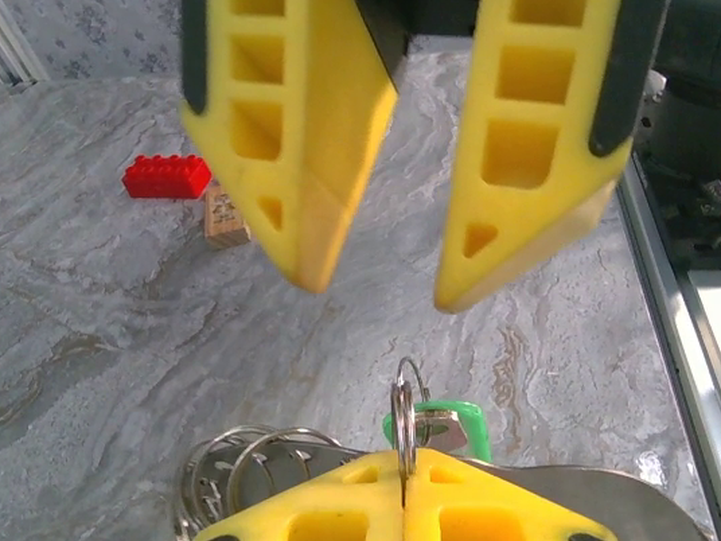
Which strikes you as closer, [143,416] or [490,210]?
[490,210]

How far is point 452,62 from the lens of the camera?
0.550m

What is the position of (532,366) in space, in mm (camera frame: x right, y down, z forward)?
(94, 53, 282)

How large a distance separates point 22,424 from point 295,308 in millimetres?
168

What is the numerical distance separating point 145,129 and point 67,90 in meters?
0.178

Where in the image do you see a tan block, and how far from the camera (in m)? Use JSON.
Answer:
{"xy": [225, 215], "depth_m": 0.397}

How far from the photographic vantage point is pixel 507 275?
3.46 inches

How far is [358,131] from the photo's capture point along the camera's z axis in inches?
4.55

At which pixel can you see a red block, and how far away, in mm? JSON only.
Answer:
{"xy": [167, 174], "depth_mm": 438}

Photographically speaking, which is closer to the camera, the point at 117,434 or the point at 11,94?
the point at 117,434

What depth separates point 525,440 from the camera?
25.3 cm

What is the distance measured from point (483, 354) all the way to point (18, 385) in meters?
0.282

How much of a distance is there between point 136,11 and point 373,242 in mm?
527

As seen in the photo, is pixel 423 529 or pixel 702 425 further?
pixel 702 425

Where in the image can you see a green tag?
(452, 428)

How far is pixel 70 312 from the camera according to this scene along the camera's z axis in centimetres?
37.1

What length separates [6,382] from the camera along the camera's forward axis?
33.5cm

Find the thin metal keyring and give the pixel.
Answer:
(405,397)

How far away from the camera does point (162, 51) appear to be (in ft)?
2.356

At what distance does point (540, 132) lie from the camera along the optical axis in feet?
0.260

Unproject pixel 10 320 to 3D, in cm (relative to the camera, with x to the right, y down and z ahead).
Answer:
(-24.1, 3.5, 37.5)
